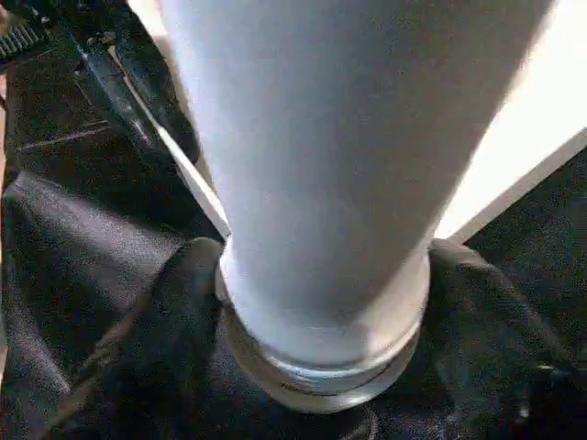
Let me know how far beyond the point at (352, 340) the point at (563, 187) sits along the viewing direction.
0.083 metres
How far away from the viewer does the point at (151, 182) sit?
0.172 metres
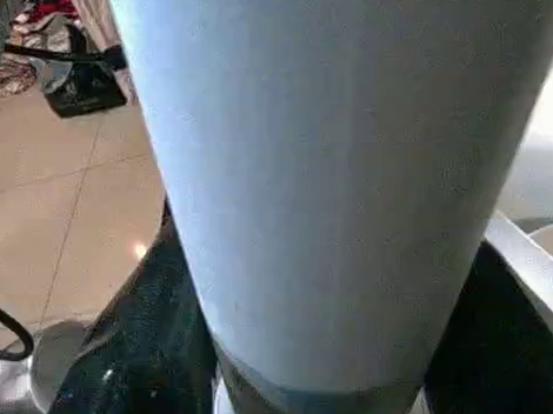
Let me know how far beyond the point at (295, 108) the point at (388, 308) sits along the viewing direction.
0.020 metres
How far away from the viewer does the point at (506, 372) sit?
0.068 metres
